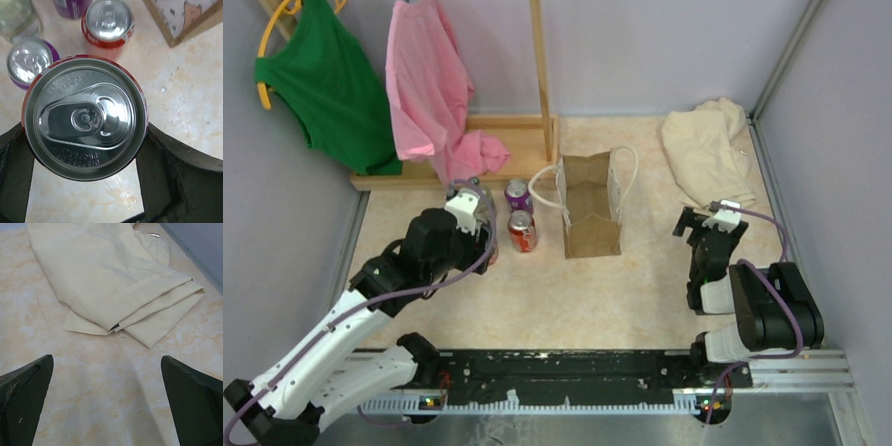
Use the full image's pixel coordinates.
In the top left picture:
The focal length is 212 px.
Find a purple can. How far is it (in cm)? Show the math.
Location: (30, 62)
Opposite edges: (9, 77), (47, 42)
Apparent span = √((47 - 9)² + (77 - 42)²) = 52 px
True span ≈ 5.9 cm
Depth = focal length × true span / apparent span = 212 × 5.9 / 52 = 24.1 cm
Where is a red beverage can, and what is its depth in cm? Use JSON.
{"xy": [85, 117], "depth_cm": 10.0}
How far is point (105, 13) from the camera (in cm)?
24.3
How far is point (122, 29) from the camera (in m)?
0.243
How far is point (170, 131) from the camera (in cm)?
34.2
